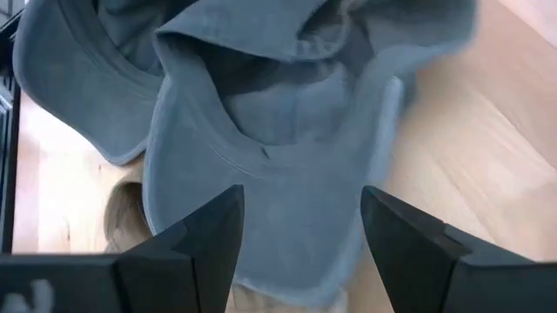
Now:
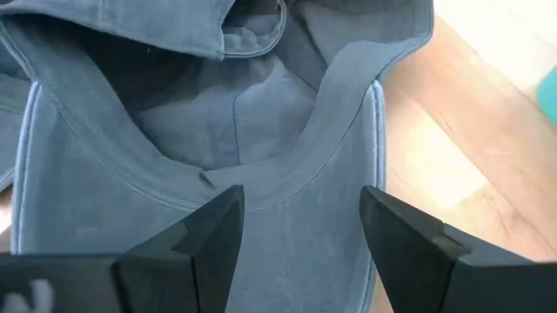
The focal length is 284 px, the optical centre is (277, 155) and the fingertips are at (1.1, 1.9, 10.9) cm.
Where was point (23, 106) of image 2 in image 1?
[156, 93]
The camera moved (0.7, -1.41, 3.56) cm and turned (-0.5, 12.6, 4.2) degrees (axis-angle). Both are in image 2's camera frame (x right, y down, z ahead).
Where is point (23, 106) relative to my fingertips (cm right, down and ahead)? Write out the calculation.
Match in image 1: (156, 93)
Lens distortion: small
With the camera's turn undone = (156, 93) rotated by (0.5, -12.6, -4.2) degrees = (68, 95)
Parallax in x = 68 - 23 = 45 px
Pixels from centre = 68 - 277 = -209 px
Depth = (focal length · move right - pixels from centre · move ahead) / parallax = (284 · 0.7 - (-209) · 3.56) / 45 = (198.8 - (-744.04)) / 45 = 942.84 / 45 = 21.0 cm
Right of the camera ≈ -19.0 cm
Down from the camera ≈ -3.7 cm
Offset = (right, down, depth) - fingertips = (-19.0, -3.7, 21.0) - (1.1, 1.9, 10.9) = (-20.1, -5.6, 10.1) cm
Would the fingertips close on that exact spot? no
